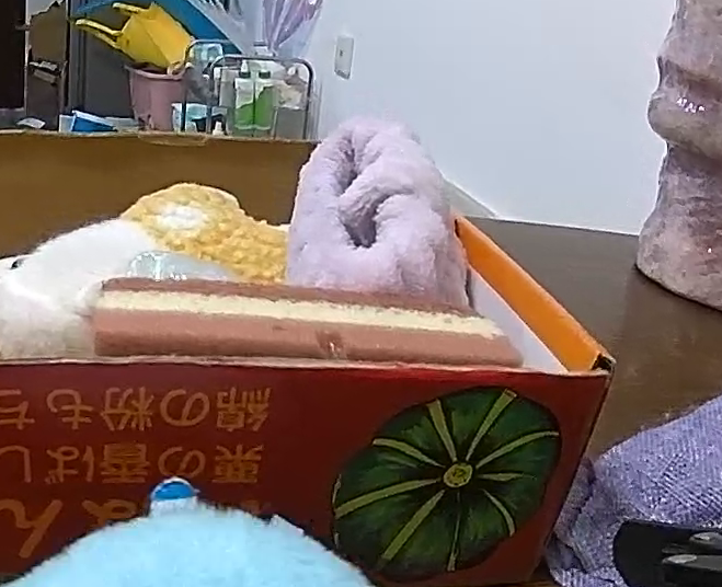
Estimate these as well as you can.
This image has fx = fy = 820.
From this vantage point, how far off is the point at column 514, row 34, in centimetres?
117.1 centimetres
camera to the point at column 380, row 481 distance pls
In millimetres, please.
192 millimetres
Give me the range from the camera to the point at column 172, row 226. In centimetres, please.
29.5 centimetres
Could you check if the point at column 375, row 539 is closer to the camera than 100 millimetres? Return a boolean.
False
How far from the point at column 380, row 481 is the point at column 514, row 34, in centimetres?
109.5 centimetres
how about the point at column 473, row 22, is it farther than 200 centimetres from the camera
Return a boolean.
False
